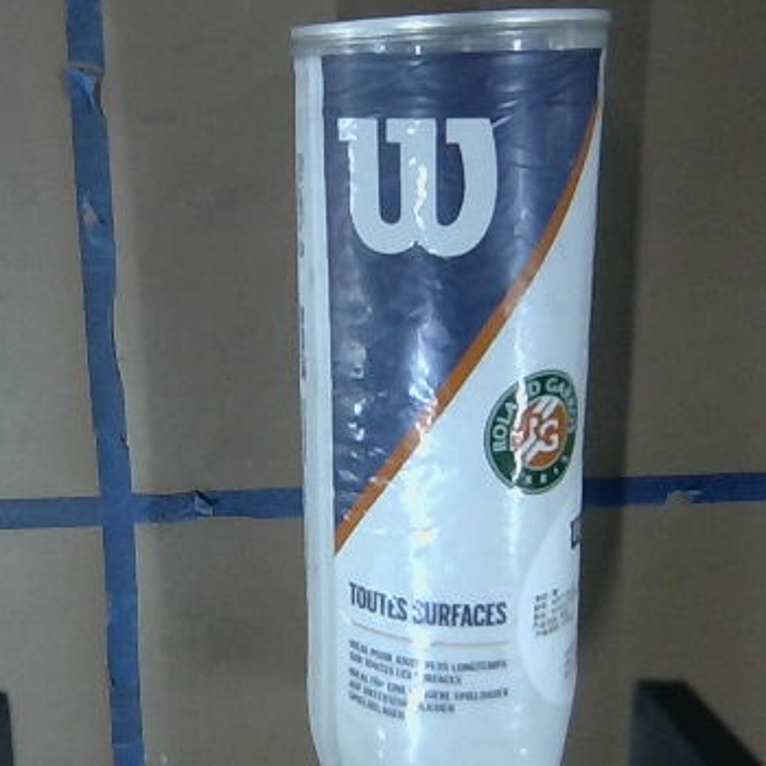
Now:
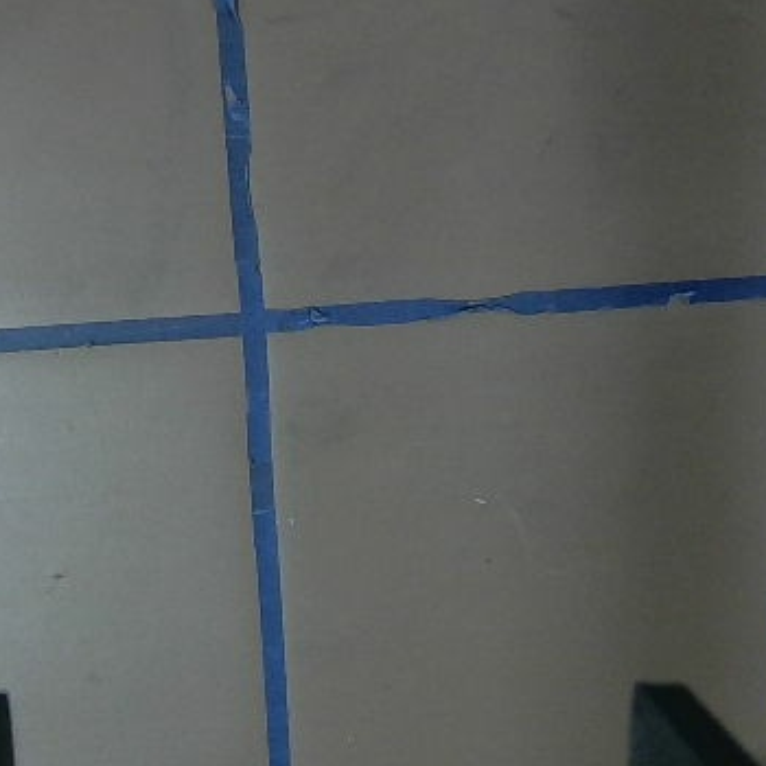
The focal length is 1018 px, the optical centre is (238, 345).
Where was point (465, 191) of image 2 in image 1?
hidden
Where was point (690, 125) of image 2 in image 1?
[706, 277]
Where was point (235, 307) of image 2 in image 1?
[92, 489]
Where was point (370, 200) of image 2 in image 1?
[277, 358]
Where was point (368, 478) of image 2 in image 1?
[266, 708]
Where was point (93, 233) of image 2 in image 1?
out of view
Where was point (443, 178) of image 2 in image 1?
hidden
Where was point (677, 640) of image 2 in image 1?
out of view
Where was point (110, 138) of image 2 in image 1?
out of view
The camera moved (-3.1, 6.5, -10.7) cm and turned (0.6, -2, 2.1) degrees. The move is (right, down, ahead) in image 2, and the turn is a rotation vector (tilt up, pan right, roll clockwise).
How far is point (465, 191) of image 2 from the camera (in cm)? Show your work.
In image 1: hidden, so can't triangulate
Depth by eye ≈ 41.1 cm
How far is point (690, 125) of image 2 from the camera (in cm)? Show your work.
In image 1: (706, 277)
Lens distortion: small
Corrected for the turn = (706, 277) rotated by (-0.6, 2, -2.1) degrees = (747, 269)
Parallax in y = 269 - 125 = 144 px
Pixels from centre = 269 - 345 = -76 px
Depth = (focal length * move down - pixels from centre * move ahead) / parallax = (1018 * 6.5 - (-76) * (-10.7)) / 144 = (6617 - 813.2) / 144 = 5803.8 / 144 = 40.3 cm
